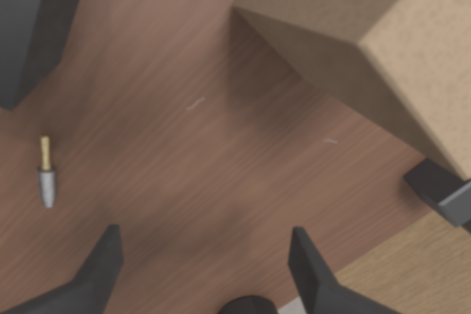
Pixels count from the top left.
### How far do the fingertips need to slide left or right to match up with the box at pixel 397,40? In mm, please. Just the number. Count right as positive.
+32

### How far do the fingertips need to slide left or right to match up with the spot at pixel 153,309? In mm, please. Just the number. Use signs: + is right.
-40

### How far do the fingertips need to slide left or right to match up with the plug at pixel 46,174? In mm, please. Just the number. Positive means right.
-75

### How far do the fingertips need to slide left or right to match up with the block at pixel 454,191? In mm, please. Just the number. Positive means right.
+137

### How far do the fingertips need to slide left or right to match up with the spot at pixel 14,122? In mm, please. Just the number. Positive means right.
-86

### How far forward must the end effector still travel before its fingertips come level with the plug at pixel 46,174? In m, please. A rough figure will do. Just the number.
0.03

